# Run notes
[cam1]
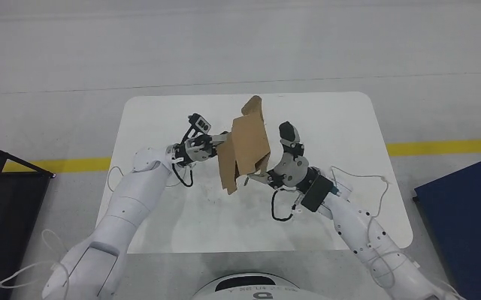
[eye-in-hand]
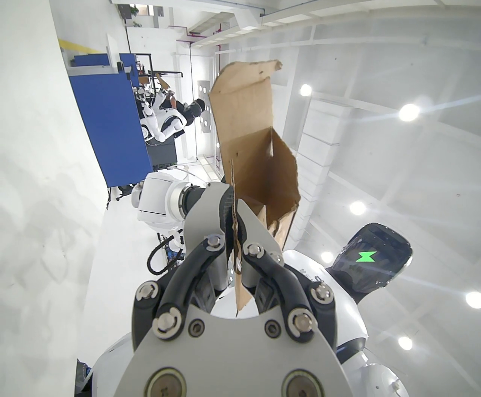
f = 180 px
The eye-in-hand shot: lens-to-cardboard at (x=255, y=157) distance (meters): 0.16
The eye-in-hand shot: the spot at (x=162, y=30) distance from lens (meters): 5.37
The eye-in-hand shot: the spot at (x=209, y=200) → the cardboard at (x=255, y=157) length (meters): 0.07
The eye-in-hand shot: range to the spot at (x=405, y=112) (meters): 2.78
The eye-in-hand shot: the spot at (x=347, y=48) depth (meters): 3.24
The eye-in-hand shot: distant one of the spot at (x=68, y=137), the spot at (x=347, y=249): spot at (x=347, y=249)
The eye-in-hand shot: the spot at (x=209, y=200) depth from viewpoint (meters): 0.12
